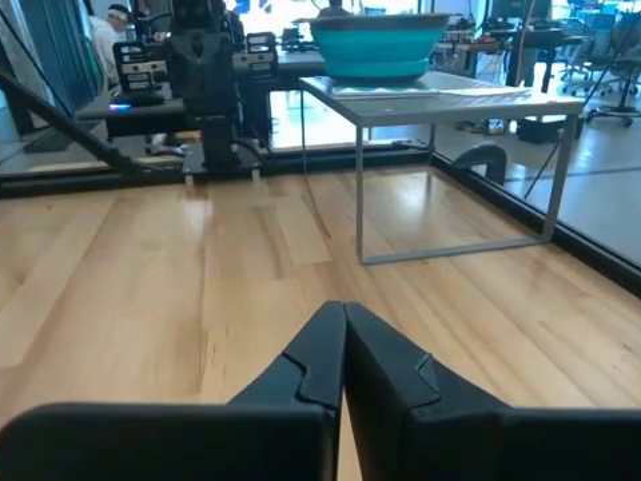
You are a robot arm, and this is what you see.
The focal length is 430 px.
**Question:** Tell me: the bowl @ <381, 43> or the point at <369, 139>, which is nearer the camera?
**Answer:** The bowl @ <381, 43> is closer.

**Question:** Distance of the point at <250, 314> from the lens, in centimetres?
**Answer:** Somewhere near 38 cm.

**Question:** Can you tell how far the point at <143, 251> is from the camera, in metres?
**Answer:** Maybe 0.49 m.

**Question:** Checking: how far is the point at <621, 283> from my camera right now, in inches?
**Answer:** About 16 in.

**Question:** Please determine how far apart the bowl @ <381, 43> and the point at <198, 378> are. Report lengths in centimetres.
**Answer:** Close to 42 cm.

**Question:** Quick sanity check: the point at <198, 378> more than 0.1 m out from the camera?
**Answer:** Yes

